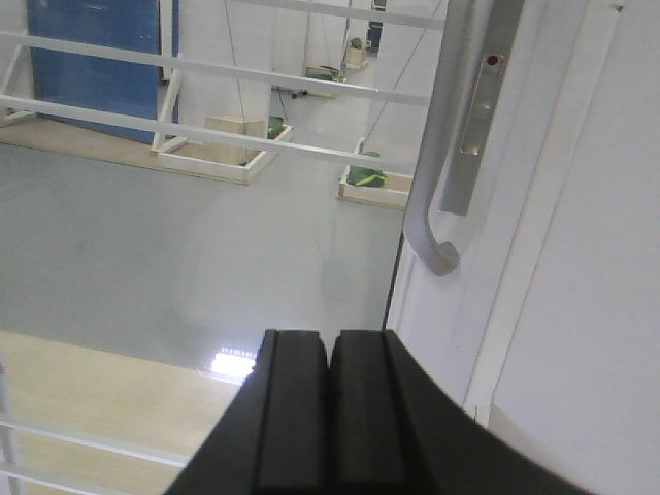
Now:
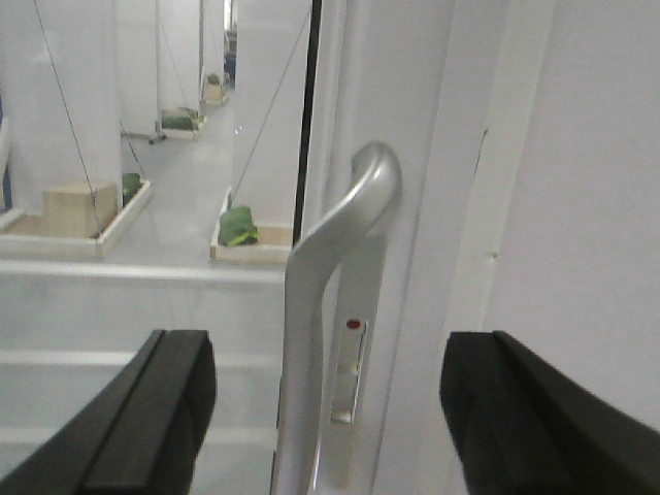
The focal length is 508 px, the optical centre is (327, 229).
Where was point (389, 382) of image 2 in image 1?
[512, 132]
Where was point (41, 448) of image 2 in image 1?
on the gripper
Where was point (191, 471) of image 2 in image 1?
on the gripper
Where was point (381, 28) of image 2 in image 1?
out of view
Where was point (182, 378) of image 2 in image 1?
on the gripper
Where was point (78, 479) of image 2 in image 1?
on the gripper
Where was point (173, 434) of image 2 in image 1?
on the gripper
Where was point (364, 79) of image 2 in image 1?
out of view
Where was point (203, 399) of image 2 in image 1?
on the gripper
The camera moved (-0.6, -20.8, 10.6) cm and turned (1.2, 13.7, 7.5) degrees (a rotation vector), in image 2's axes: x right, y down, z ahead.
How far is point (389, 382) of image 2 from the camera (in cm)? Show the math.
Same point in image 1: (512, 132)
Lens distortion: small
With the camera's turn undone = (512, 132) rotated by (-1.2, -13.7, -7.5) degrees = (371, 133)
Shift in y = 133 - 382 = -249 px
Pixels from centre = 133 - 229 = -96 px
Depth = (focal length × move down - pixels from centre × move ahead) / shift = (508 × (-20.8) - (-96) × 10.6) / (-249) = (-10566.4 - (-1017.6)) / (-249) = -9548.8 / (-249) = 38.3 cm
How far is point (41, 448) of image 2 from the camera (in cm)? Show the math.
Same point in image 1: it moves with the camera, so can't triangulate
Depth ≈ 7.5 cm
